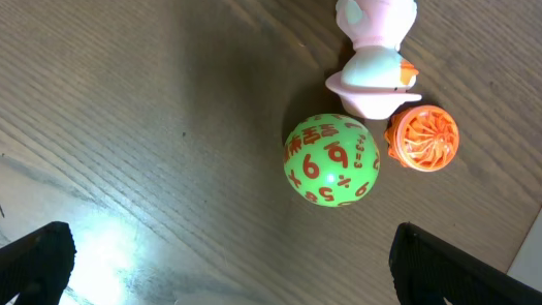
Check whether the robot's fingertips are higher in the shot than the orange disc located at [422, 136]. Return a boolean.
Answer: False.
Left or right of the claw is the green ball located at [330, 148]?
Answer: Right, judging by the image.
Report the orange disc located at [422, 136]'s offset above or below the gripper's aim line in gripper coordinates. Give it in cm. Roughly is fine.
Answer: Move the gripper 5 centimetres down.
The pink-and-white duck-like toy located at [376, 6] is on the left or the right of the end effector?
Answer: Pretty sure it's right.
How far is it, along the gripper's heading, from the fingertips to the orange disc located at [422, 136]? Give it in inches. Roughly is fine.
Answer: Approx. 6 inches.
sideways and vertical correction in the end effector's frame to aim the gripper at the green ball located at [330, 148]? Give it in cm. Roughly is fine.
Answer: It's 7 centimetres to the right and 4 centimetres down.
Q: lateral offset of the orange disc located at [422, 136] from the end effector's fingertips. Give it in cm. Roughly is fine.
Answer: Roughly 15 centimetres to the right.
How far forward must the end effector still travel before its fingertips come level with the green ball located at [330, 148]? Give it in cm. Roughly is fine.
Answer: The green ball located at [330, 148]: 11 centimetres.
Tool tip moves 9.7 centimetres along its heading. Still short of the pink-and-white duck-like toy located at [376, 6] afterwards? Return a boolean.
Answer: True
